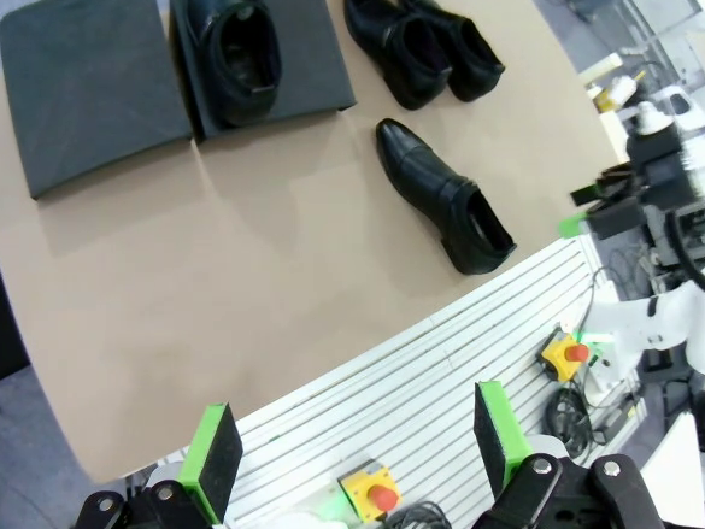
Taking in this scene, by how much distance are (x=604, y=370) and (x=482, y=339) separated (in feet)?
1.151

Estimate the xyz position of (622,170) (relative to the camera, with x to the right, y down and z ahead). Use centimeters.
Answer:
(29.5, -10.5, 40.8)

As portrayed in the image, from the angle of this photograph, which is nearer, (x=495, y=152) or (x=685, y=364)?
(x=495, y=152)

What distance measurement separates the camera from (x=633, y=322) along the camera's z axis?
0.787 m

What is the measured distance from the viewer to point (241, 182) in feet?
1.842

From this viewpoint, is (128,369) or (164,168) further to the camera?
(164,168)

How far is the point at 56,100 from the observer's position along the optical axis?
1.332 feet

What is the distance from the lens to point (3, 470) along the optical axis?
101.8 centimetres

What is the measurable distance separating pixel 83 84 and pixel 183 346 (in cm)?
34.3

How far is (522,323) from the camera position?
2.840ft

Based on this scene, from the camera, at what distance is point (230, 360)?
1.698 ft

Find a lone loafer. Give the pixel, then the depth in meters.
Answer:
(445,200), 0.585 meters

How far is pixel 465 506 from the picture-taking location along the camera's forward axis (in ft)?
2.454

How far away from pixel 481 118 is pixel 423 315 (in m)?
0.380

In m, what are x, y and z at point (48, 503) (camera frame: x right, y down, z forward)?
(-1.026, 0.794, 1.055)

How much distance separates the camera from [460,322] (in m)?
0.810

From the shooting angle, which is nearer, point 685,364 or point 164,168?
point 164,168

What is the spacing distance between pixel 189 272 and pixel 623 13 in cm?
431.4
